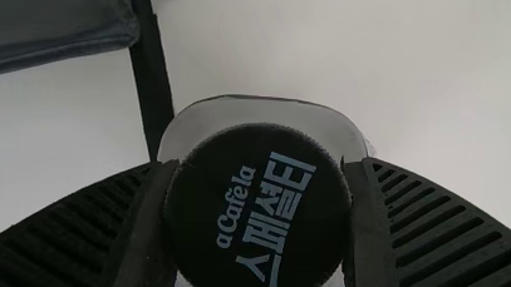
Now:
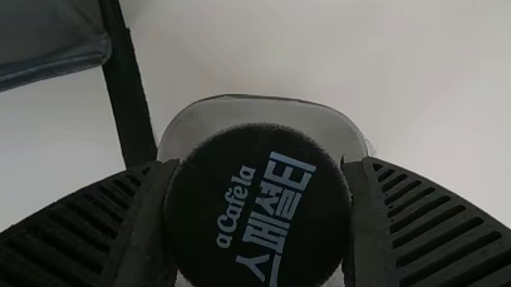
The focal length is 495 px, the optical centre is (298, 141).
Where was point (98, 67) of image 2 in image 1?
[125, 48]
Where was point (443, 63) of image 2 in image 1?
[451, 64]
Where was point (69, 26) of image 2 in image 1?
[104, 8]
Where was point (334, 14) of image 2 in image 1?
[351, 12]
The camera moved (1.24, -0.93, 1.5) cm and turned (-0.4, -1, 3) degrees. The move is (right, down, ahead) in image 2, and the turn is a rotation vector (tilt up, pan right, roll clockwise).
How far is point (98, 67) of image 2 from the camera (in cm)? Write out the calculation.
Same point in image 1: (125, 48)
Lens distortion: small
Corrected for the turn = (125, 48) rotated by (0.4, 1, -3) degrees = (130, 54)
Disparity in x = 130 - 98 = 32 px
Pixels from centre = 130 - 298 = -168 px
Depth = (focal length * move right - pixels from centre * move ahead) / disparity = (495 * 1.24 - (-168) * 1.5) / 32 = (613.8 - (-252)) / 32 = 865.8 / 32 = 27.1 cm
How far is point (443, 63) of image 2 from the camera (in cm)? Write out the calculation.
Same point in image 1: (451, 64)
Lens distortion: small
Corrected for the turn = (451, 64) rotated by (0.4, 1, -3) degrees = (456, 52)
Disparity in x = 456 - 443 = 13 px
Pixels from centre = 456 - 298 = 158 px
Depth = (focal length * move right - pixels from centre * move ahead) / disparity = (495 * 1.24 - 158 * 1.5) / 13 = (613.8 - 237) / 13 = 376.8 / 13 = 29.0 cm
